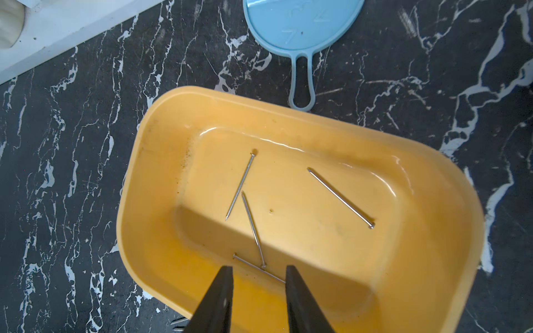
Is it an upward or downward move in the gripper's image to point at the light blue brush seen at x=303, y=25?
Answer: up
From the jaws, how far left or right is the light blue brush seen at x=303, y=25? [centimetres] Positive means right.
Answer: 4.4
